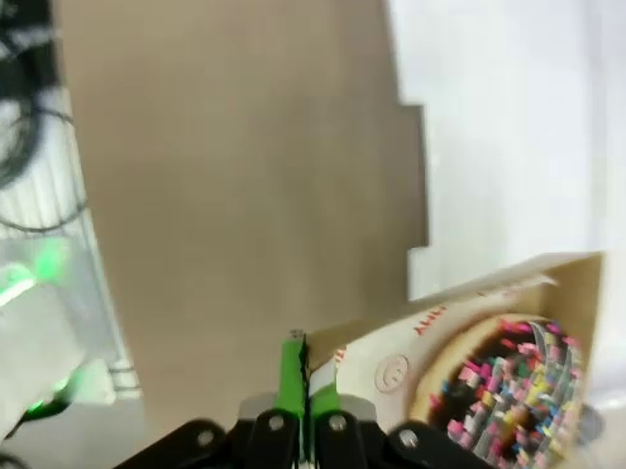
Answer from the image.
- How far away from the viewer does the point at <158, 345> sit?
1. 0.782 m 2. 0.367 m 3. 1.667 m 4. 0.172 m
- 2
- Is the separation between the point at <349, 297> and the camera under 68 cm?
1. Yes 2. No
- 1
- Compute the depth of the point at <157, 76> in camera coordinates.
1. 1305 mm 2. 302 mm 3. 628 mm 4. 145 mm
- 2
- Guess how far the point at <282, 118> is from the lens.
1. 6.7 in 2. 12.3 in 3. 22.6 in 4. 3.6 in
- 2
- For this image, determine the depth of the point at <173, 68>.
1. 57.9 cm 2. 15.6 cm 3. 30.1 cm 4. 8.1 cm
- 3
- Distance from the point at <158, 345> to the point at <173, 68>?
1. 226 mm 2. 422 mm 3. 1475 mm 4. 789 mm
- 1
